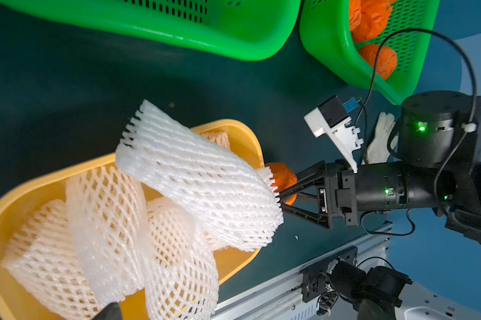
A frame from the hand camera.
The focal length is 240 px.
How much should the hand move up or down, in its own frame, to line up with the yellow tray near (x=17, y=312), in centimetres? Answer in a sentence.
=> The up/down offset of the yellow tray near (x=17, y=312) from the tool axis, in gripper coordinates, is 7.4 cm down.
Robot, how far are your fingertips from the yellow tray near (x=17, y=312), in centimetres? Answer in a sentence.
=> Right now, the yellow tray near (x=17, y=312) is 17.9 cm from the gripper tips.
